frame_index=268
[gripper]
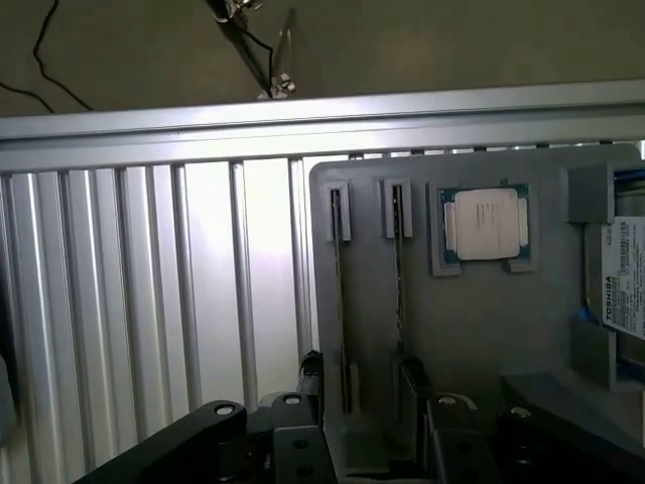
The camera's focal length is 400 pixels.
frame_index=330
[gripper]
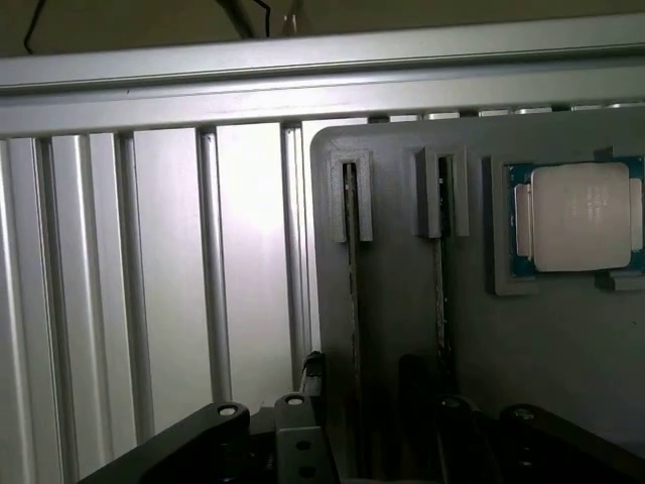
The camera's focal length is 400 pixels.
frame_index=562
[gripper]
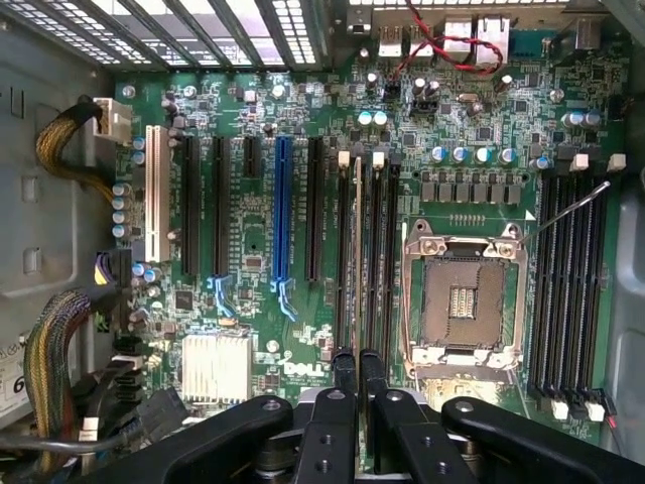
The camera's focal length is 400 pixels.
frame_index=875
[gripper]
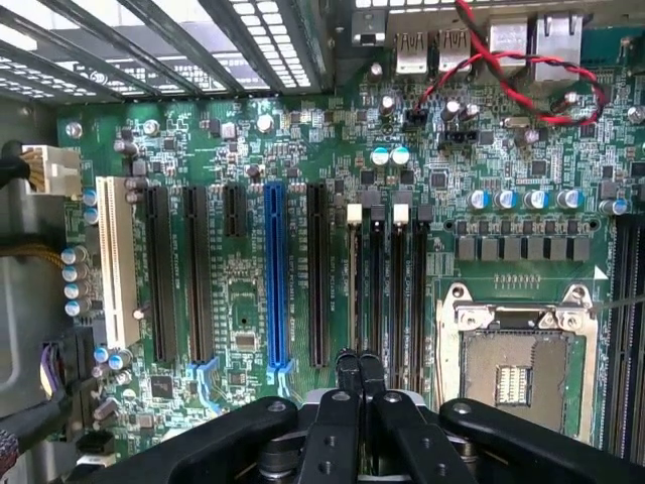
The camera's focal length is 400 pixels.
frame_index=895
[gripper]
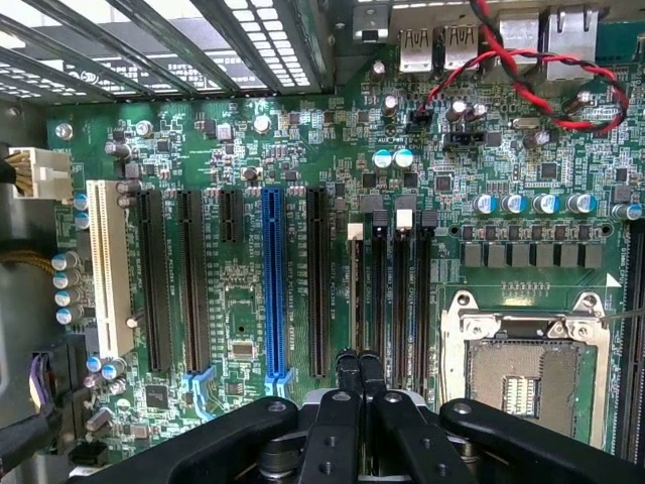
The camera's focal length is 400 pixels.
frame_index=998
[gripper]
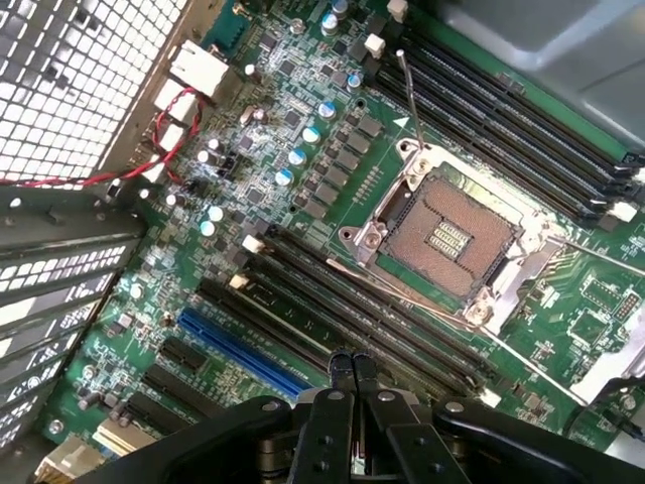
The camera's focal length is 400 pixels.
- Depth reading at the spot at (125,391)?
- 235 mm
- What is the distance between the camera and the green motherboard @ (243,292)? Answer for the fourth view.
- 205 mm
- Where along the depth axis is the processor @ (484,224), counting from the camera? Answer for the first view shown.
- 234 mm
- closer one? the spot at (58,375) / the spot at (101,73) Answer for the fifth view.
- the spot at (101,73)
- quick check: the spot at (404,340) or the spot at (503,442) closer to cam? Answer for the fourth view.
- the spot at (503,442)
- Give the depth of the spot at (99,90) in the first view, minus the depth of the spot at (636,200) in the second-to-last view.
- 969 mm
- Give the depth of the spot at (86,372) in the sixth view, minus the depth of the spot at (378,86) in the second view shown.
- 57 mm
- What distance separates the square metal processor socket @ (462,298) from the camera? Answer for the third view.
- 251 mm
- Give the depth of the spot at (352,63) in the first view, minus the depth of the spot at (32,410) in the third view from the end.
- 951 mm
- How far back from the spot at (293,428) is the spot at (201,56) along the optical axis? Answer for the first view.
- 1037 mm
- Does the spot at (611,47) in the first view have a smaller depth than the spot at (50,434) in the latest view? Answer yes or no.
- no
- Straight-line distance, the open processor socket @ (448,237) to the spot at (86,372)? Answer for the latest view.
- 224 mm
